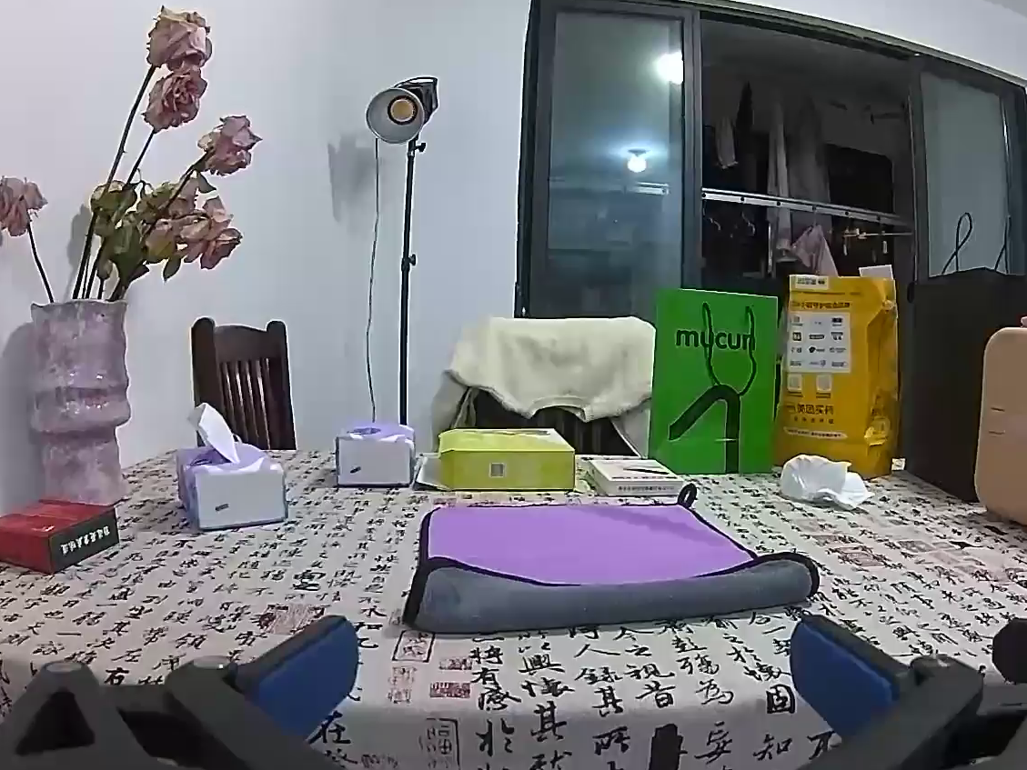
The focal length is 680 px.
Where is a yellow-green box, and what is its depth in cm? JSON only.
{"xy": [508, 460], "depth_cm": 82.9}
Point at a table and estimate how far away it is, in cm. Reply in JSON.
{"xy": [124, 622], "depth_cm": 37.7}
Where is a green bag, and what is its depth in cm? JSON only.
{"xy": [714, 381], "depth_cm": 96.8}
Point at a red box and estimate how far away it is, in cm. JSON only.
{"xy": [47, 534], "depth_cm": 43.5}
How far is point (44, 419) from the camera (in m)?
0.578
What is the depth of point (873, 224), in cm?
317.0
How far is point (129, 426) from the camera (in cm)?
88.7
